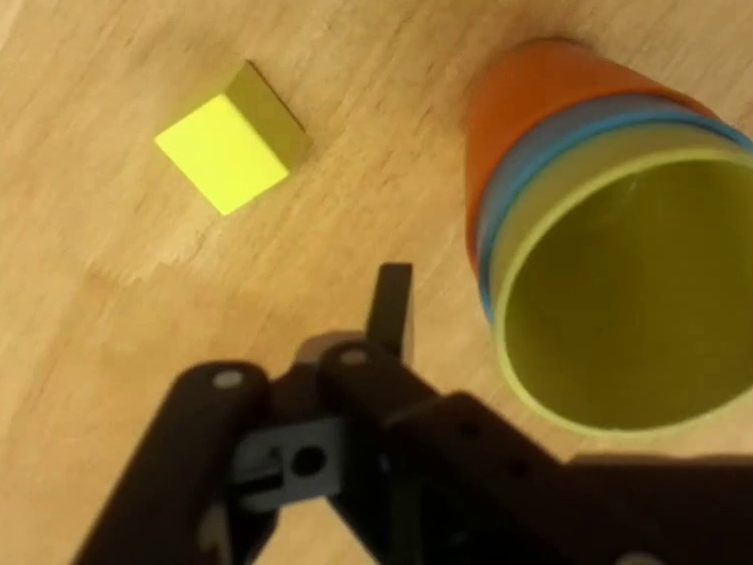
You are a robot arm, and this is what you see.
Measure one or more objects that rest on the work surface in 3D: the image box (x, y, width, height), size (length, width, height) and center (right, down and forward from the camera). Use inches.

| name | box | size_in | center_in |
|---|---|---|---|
| yellow cube | [155, 63, 153, 151] | [1.3, 1.3, 1.1] | [-1.8, -2.0, 9.7] |

